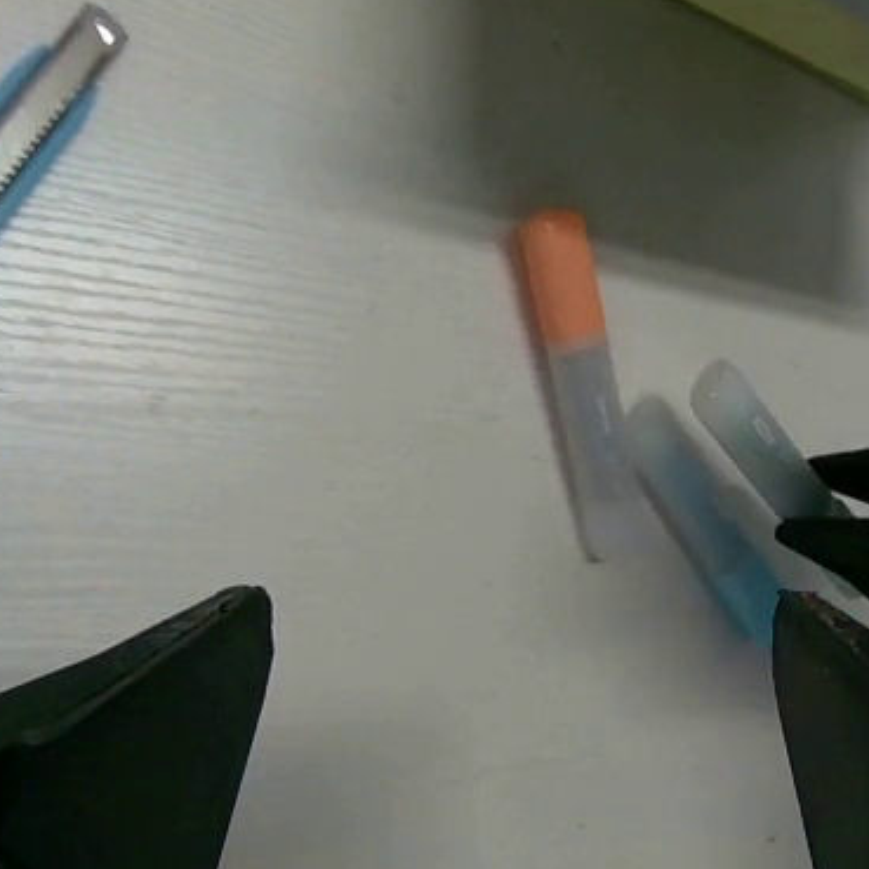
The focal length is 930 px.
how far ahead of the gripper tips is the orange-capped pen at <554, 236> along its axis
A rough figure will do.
17 centimeters.

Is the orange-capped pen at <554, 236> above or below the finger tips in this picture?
Above.

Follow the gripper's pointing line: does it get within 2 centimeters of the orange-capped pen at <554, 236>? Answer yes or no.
no

